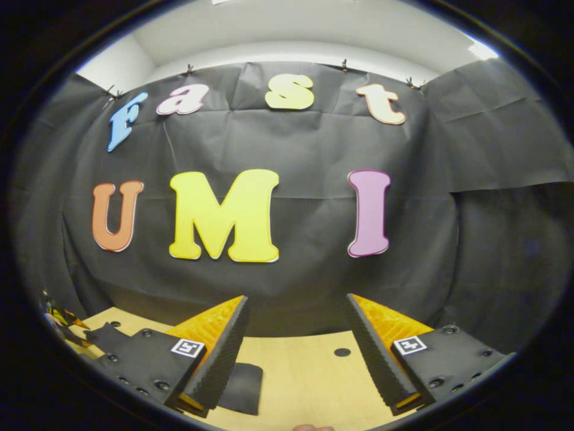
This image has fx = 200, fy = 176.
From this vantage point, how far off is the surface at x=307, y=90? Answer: The distance from the camera to the surface at x=307, y=90 is 0.664 metres.
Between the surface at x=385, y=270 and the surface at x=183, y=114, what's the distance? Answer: A string stretched from the surface at x=385, y=270 to the surface at x=183, y=114 would measure 1.057 metres.
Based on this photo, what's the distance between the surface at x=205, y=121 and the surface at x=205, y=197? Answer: The direct distance between the surface at x=205, y=121 and the surface at x=205, y=197 works out to 0.342 metres.
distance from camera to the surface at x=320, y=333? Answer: In camera coordinates, the surface at x=320, y=333 has a depth of 0.642 metres.
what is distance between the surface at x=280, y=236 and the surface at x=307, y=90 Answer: As the crow flies, the surface at x=280, y=236 to the surface at x=307, y=90 is 0.695 metres.
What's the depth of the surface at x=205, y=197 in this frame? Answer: The image puts the surface at x=205, y=197 at a depth of 0.587 metres.
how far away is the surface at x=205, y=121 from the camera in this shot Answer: From the viewpoint of this photo, the surface at x=205, y=121 is 0.609 metres away.
